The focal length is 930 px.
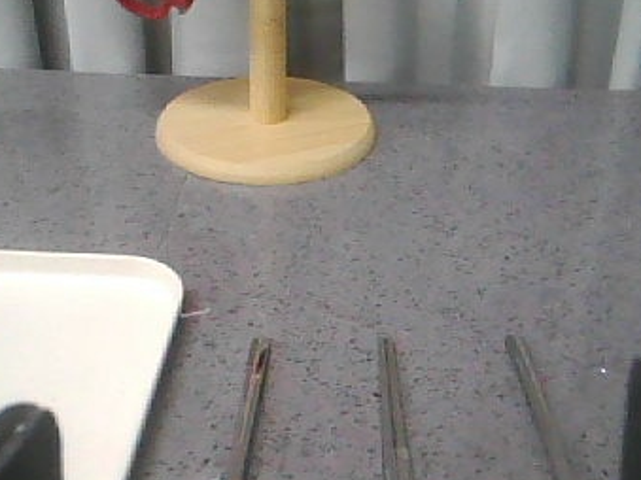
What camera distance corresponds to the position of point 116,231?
527mm

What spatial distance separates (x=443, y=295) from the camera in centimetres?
48.2

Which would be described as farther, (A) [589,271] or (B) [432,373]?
(A) [589,271]

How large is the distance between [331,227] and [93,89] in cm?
25.3

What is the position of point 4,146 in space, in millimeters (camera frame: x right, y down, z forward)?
(-206, -61, 610)

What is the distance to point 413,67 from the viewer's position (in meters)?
0.725

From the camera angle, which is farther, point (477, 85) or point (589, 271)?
point (477, 85)

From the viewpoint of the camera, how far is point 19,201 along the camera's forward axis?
553mm

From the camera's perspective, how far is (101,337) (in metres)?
0.445

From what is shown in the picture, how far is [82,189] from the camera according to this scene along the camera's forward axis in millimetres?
565

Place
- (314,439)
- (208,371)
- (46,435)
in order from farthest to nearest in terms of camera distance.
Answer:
(208,371) > (314,439) > (46,435)

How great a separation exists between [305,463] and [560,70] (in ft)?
1.425

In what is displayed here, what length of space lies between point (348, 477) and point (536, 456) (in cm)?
7.9

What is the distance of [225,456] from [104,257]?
0.465 feet

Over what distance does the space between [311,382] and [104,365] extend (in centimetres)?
9.4

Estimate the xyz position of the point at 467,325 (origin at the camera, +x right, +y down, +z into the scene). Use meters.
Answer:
(0.073, 0.042, 0.461)

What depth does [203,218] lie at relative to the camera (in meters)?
0.541

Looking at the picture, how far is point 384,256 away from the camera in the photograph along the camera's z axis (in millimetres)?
513

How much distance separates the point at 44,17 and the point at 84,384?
0.421 meters

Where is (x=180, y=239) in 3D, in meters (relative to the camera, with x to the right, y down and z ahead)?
(-0.078, -0.001, 0.522)

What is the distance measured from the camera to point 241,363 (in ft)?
1.428

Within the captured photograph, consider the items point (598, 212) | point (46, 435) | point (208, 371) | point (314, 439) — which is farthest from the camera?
point (598, 212)
